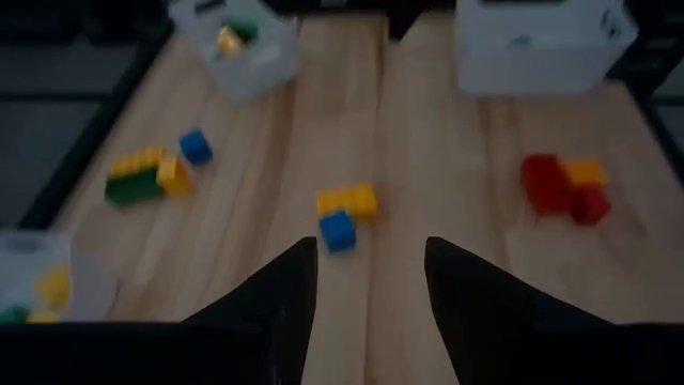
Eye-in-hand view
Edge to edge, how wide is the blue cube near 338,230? around 3.2 cm
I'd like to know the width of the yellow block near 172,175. around 3.2 cm
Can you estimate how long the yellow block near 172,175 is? around 4.7 cm
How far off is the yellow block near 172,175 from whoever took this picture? around 40.1 cm
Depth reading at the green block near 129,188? around 40.6 cm
